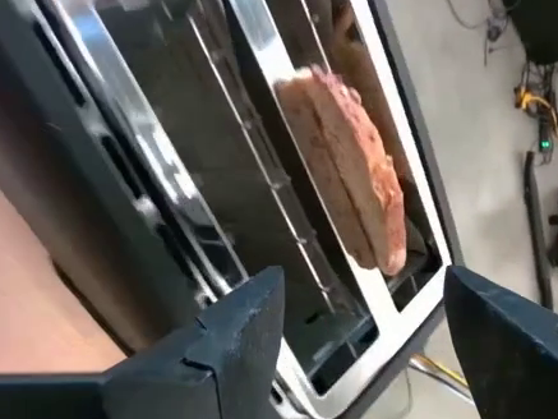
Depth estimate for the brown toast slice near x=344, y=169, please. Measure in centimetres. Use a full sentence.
Relative to the camera, the brown toast slice near x=344, y=169 sits at a depth of 14.1 centimetres.

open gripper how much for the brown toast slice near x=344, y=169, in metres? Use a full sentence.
The width of the brown toast slice near x=344, y=169 is 0.026 metres.

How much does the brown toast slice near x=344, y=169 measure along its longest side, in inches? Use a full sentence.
From one end to the other, the brown toast slice near x=344, y=169 is roughly 3.3 inches.

